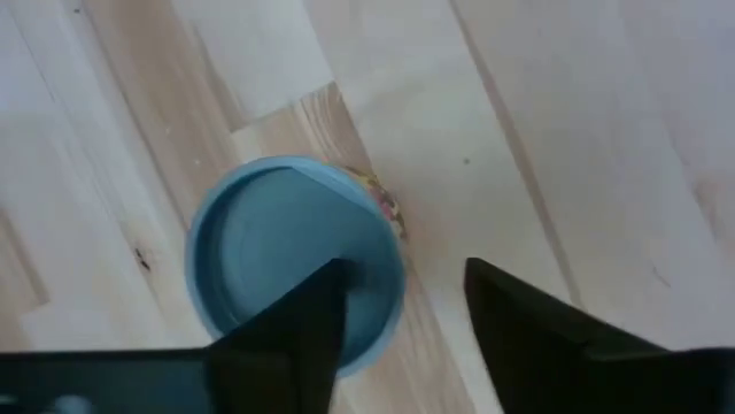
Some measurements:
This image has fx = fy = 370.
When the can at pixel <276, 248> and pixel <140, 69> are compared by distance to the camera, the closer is the can at pixel <276, 248>.
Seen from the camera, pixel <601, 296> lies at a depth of 118 mm.
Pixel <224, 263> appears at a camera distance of 110 mm.
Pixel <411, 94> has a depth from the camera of 121 mm.
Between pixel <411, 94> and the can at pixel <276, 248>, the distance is 65 mm.
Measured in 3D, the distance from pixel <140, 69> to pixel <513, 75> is 133 mm.
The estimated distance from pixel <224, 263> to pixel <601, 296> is 118 mm.
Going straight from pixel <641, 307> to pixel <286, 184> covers 116 mm.
